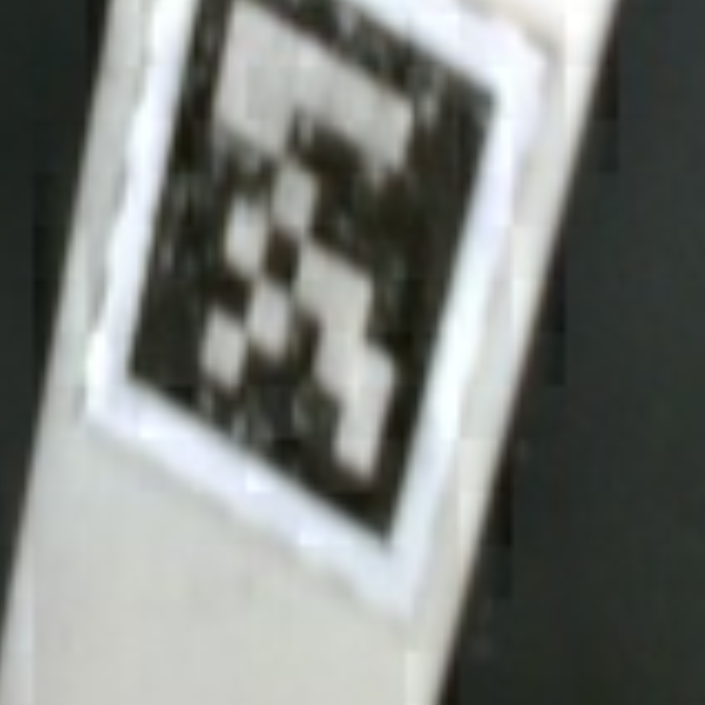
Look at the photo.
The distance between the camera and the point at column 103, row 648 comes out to 8 cm.
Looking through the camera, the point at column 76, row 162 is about 13 cm away.
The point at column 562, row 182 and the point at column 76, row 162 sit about 8 cm from each other.
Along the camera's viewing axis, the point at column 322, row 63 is 7 cm out.
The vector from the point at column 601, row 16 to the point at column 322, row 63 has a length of 2 cm.
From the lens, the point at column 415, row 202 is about 7 cm away.
